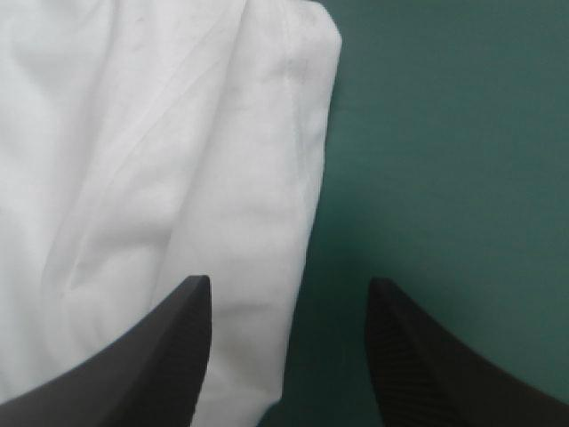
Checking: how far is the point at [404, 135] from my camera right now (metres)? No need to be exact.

Maybe 0.16 metres.

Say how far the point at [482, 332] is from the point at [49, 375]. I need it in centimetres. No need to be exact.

15 centimetres or so.

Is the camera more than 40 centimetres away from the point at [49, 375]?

No

